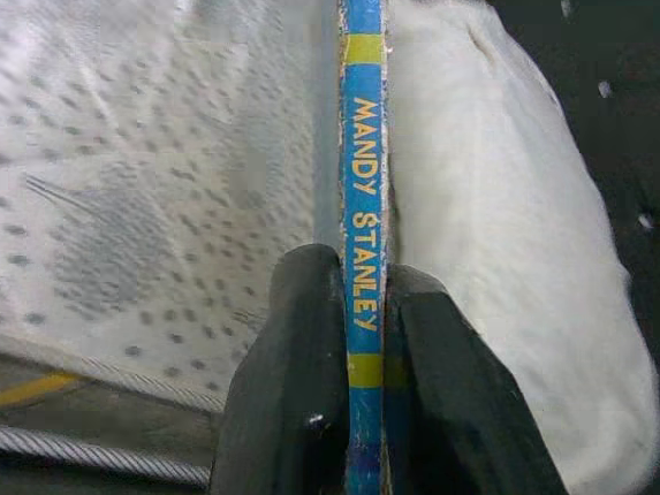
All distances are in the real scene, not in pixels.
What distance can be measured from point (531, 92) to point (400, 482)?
0.537 metres

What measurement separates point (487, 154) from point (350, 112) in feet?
1.257

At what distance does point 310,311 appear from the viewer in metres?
0.072

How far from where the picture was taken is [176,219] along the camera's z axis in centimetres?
31.0

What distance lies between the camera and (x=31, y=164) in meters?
0.260

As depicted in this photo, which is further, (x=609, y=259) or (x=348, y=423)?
(x=609, y=259)

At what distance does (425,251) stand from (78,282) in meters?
0.278

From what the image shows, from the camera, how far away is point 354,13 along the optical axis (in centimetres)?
8.6

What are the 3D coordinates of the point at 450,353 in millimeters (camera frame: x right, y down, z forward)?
(17, 15, 66)

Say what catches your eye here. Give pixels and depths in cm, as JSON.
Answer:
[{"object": "book", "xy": [362, 199], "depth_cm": 8.2}]

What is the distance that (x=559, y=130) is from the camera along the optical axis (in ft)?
1.684

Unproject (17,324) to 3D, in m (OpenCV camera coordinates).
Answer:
(-0.153, 0.038, 0.228)

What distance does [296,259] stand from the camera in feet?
0.295

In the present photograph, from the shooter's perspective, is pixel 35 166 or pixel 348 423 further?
pixel 35 166

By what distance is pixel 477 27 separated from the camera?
1.825 ft

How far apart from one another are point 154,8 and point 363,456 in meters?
0.398

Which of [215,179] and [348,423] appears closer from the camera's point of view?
[348,423]

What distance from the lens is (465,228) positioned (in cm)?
40.2
